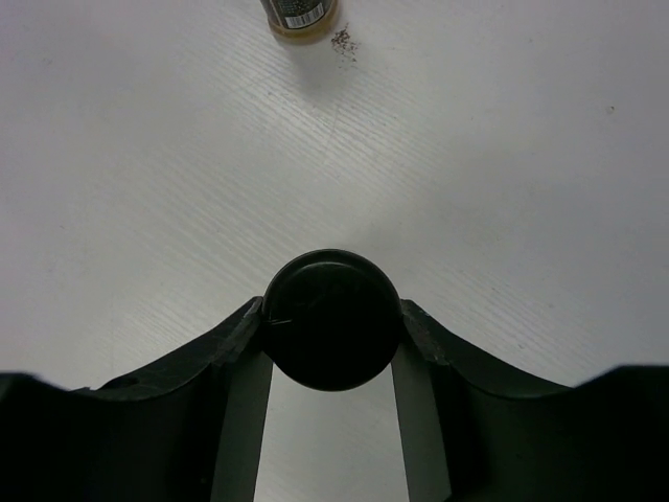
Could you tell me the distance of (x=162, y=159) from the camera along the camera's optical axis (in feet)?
0.746

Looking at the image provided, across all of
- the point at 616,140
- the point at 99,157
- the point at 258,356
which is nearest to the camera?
the point at 258,356

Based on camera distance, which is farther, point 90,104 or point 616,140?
point 90,104

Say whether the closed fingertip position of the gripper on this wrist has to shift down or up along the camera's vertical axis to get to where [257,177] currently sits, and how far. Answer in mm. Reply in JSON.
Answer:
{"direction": "up", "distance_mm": 60}

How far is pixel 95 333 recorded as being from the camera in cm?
23.2

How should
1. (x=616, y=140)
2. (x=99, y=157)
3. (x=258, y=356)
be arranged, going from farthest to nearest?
(x=99, y=157)
(x=616, y=140)
(x=258, y=356)

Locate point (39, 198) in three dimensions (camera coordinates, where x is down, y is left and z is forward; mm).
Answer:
(-29, 168, 234)

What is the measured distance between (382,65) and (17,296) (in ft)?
0.800

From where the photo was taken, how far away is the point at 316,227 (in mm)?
220

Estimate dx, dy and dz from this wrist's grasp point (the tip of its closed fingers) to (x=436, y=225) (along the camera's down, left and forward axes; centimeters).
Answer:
(-3.3, -5.5, 6.6)

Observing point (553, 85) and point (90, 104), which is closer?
point (553, 85)

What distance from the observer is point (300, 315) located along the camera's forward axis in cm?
11.7

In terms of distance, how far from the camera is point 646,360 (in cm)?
20.6

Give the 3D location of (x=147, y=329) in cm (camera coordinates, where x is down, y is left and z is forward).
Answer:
(4.5, 10.2, 22.9)

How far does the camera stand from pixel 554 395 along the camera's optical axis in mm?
41

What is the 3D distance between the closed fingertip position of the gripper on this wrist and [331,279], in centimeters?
3.4

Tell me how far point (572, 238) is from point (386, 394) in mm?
125

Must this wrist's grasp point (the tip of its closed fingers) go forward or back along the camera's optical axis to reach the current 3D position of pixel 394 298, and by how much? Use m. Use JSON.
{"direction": "back", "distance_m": 0.029}

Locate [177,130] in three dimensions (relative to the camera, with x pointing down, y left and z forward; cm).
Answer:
(-6.6, 8.5, 22.6)

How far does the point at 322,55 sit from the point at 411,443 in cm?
19.2

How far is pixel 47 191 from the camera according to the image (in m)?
0.234

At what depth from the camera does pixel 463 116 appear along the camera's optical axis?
0.213 metres

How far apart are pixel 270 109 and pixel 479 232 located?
5.06 inches

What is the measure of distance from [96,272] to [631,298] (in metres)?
0.287

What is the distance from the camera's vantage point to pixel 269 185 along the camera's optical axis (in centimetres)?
22.2

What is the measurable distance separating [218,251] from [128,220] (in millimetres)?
56
